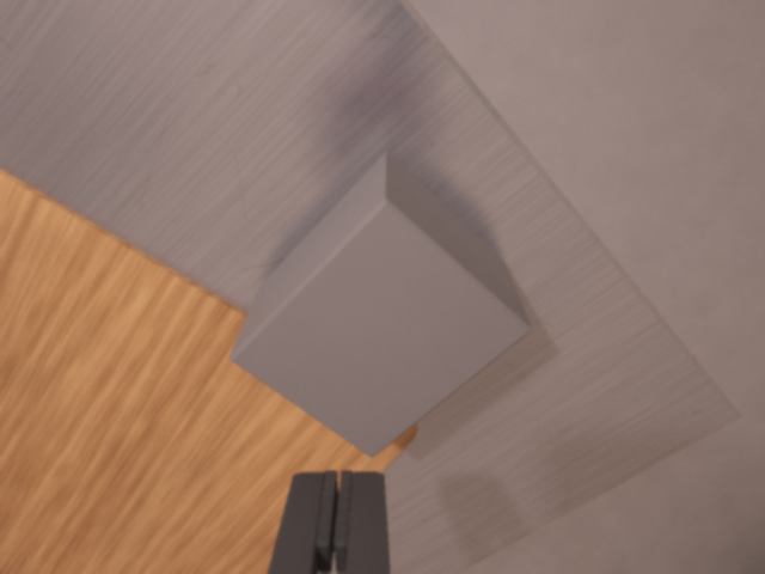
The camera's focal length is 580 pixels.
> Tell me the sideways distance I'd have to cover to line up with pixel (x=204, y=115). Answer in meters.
left: 0.046 meters
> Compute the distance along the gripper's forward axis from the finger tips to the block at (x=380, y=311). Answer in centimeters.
4.8 centimeters
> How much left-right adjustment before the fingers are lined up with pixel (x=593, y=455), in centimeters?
right: 9.4 centimeters
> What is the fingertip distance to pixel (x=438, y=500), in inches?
5.8 inches
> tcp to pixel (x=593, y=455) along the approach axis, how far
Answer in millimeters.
93 millimeters
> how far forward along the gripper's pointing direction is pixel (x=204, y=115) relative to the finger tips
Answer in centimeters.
9.3 centimeters
